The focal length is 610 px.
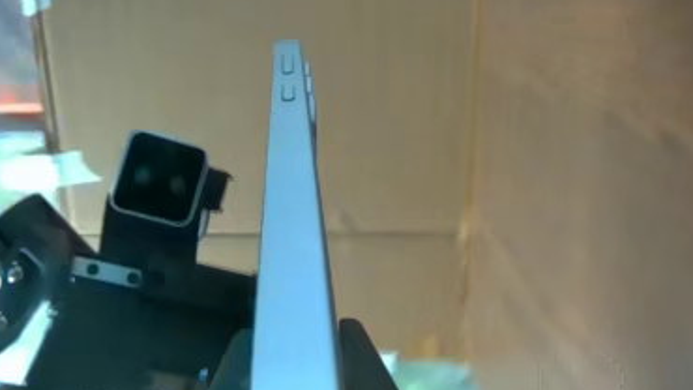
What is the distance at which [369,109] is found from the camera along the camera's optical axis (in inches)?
32.94

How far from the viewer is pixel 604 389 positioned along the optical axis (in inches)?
19.21

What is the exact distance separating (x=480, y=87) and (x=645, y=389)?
458 mm

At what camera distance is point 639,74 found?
41.0 cm

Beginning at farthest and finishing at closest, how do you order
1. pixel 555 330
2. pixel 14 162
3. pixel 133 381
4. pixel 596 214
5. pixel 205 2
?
pixel 14 162 → pixel 205 2 → pixel 555 330 → pixel 596 214 → pixel 133 381

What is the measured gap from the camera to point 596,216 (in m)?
0.49

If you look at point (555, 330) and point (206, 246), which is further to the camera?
point (206, 246)

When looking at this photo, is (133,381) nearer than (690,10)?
Yes

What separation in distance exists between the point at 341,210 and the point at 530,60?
0.37 m

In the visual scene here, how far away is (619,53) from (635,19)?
1.17 inches

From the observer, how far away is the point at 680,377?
0.39m

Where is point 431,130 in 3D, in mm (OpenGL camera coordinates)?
(114, 90, -850)

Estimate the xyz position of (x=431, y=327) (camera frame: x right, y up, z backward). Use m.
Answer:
(0.125, -0.198, -0.957)

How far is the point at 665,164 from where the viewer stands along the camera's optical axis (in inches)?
15.25

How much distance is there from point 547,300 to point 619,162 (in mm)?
190

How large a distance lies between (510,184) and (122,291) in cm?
50.5

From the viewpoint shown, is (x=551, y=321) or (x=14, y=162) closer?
(x=551, y=321)

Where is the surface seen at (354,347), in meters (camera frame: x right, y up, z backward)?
(0.001, -0.021, -0.088)

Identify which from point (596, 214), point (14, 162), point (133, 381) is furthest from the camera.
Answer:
point (14, 162)

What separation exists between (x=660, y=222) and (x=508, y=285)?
32.8 cm

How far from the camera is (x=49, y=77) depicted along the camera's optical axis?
0.79m

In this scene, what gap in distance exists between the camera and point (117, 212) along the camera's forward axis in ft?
0.96

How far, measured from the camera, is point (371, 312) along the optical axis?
0.94 m
